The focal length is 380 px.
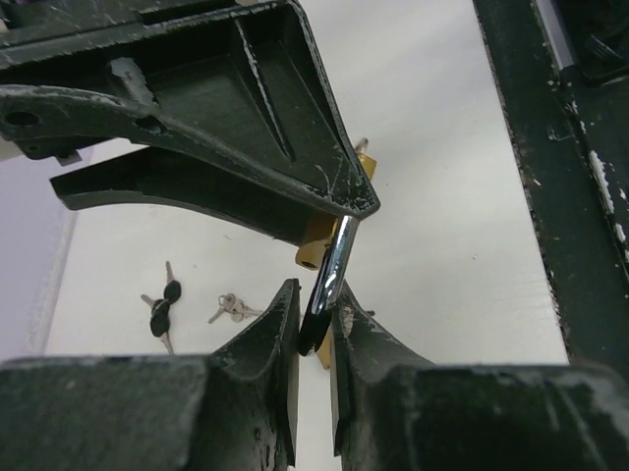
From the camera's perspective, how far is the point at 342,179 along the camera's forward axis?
140mm

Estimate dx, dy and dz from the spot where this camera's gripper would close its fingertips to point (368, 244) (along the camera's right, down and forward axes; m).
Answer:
(0.044, -0.010, 0.193)

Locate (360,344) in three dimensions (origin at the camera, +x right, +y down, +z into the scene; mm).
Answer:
(9, 24, 83)

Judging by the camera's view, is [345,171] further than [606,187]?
No

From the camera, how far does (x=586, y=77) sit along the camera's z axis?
275 millimetres

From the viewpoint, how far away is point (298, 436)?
12.57 inches

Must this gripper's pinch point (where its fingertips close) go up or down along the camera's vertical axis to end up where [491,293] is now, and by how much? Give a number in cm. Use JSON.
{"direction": "down", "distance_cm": 2.3}

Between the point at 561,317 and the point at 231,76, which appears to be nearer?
the point at 231,76

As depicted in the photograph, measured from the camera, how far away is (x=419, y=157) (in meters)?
0.341

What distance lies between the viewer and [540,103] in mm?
309

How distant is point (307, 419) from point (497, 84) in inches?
12.88

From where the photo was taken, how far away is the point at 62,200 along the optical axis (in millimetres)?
161

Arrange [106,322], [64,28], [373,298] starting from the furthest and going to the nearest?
1. [106,322]
2. [373,298]
3. [64,28]

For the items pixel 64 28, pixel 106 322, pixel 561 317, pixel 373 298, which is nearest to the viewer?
pixel 64 28

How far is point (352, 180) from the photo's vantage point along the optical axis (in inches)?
5.55

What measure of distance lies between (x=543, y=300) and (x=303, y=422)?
0.689ft

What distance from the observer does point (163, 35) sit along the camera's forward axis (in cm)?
11.3

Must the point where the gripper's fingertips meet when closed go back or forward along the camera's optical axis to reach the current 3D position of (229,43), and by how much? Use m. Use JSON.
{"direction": "back", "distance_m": 0.020}

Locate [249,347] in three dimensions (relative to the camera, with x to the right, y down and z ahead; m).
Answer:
(-0.015, 0.024, 0.081)

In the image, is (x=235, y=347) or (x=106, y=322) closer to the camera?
(x=235, y=347)

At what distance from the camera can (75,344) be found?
0.554 meters

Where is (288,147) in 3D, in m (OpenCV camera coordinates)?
(-0.011, -0.031, 0.135)

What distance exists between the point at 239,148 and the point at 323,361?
235mm

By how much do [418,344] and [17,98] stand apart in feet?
0.895

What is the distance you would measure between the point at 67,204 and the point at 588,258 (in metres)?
0.303

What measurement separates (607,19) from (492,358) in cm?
26.2

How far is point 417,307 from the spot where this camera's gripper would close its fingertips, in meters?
0.174
